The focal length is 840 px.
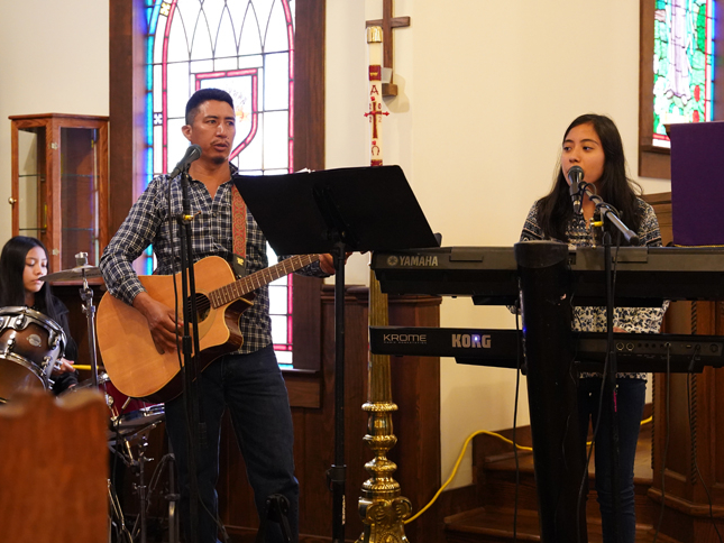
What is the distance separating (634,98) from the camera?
4636 mm

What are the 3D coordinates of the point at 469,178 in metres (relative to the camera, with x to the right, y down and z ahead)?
(0.50, -0.43, 3.91)

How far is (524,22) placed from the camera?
4078mm

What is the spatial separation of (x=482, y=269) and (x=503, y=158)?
94.2 inches

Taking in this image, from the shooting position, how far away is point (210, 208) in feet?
9.32

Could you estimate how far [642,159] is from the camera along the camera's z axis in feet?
15.3

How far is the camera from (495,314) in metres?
4.02

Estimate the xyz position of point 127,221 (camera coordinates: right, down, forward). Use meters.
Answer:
(-0.81, -0.17, 2.86)

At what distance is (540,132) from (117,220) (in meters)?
2.33

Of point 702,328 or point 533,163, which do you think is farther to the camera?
point 533,163

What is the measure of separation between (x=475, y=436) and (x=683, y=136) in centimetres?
177

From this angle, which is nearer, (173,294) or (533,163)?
(173,294)

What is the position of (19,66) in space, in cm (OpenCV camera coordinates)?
(-205, -123, 497)

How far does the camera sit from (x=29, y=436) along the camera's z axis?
479 millimetres

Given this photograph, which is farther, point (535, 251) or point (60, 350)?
point (60, 350)

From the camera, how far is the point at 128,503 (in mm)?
4445

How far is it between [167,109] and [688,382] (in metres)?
3.12

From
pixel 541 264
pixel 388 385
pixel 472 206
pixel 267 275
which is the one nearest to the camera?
pixel 541 264

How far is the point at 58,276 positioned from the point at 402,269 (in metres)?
2.54

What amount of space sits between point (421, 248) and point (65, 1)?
387cm

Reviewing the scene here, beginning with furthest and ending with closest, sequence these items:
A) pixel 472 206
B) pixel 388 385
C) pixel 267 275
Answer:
pixel 472 206, pixel 388 385, pixel 267 275

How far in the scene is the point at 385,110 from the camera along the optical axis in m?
3.81

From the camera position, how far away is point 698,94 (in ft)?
17.3
